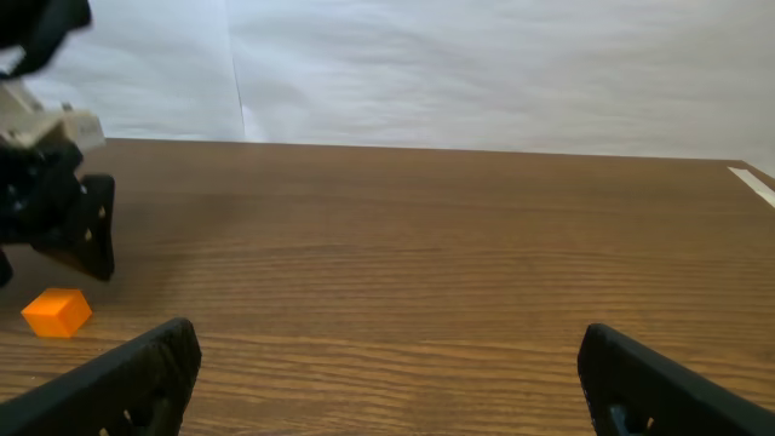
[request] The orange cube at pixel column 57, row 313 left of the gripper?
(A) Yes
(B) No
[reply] A
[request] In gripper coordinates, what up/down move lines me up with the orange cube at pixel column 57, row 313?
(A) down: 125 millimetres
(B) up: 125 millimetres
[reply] A
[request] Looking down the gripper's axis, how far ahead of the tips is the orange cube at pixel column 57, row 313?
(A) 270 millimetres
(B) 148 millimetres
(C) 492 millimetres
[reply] B
